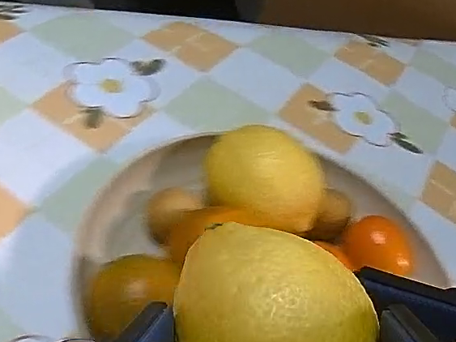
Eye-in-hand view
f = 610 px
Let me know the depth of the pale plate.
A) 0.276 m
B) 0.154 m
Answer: A
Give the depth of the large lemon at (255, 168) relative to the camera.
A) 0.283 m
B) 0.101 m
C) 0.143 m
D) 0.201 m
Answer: A
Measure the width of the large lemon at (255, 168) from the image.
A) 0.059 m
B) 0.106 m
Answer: A
